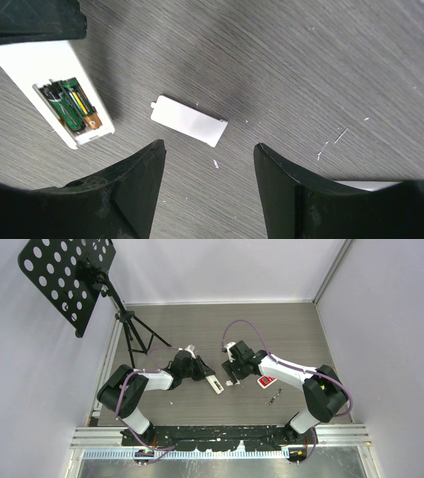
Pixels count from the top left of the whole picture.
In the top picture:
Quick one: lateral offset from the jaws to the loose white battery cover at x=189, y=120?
left: 1.7 centimetres
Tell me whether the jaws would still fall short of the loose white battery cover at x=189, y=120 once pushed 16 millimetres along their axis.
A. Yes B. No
A.
